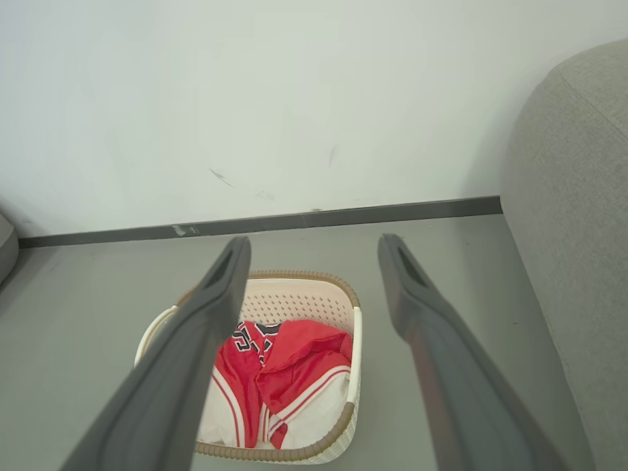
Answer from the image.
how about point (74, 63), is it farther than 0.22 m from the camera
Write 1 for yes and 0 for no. 1
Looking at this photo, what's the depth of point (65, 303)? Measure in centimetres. approximately 77 cm
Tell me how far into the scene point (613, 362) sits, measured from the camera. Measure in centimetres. approximately 25 cm
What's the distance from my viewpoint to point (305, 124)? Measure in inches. approximately 22 in
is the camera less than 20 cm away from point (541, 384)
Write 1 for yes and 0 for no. 0
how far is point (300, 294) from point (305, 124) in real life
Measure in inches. approximately 11 in
